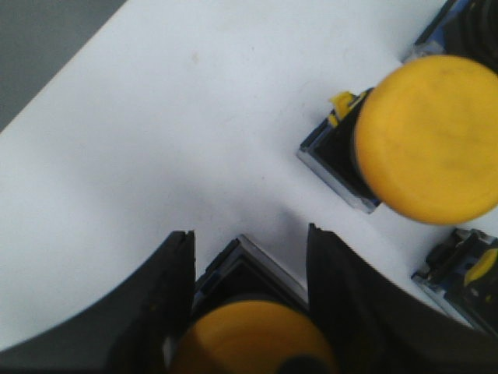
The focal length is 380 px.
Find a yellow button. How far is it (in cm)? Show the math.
Location: (426, 135)
Edges: (426, 57), (426, 222)
Size in pixels = 222 − 57 = 165 px
Real size ≈ 3.7 cm
Distance from the camera = focal length × real size ÷ size in pixels = 380 × 3.7 ÷ 165 = 8.5 cm
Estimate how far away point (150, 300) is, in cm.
8.0
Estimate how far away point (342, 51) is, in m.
0.16
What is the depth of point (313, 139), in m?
0.14
